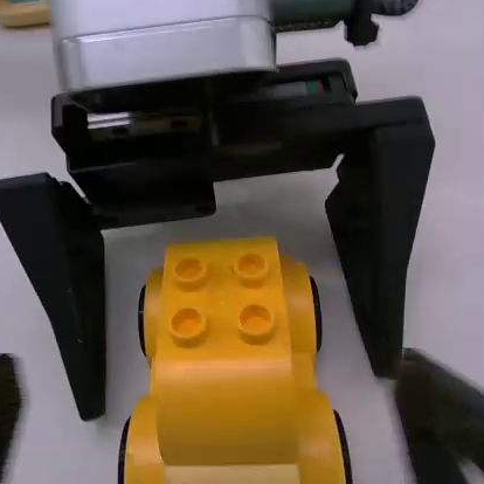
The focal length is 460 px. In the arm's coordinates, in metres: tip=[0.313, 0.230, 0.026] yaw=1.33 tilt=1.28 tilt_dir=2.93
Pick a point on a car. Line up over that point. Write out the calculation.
Car: at (227, 357)
Going straight down, the gripper lands at: (208, 393)
Offset right in the picture ~ 0.004 m
Offset up in the picture ~ 0.008 m
Picture right, in the arm's axes = (cos(yaw), sin(yaw)) = (cos(1.33), sin(1.33)) = (0.238, 0.971)
Picture up, in the arm's axes = (-sin(yaw), cos(yaw)) = (-0.971, 0.238)
Move = offset right * picture right + offset up * picture up = 0.004 * (0.238, 0.971) + 0.008 * (-0.971, 0.238) = (-0.007, 0.006) m
Target = tip + move = (0.313, 0.230) + (-0.007, 0.006) = (0.306, 0.236) m
Length of the move = sqrt((-0.007)**2 + 0.006**2) = 0.009 m
Lined up before moving (within 0.02 m)? 0.009 < 0.02, so yes
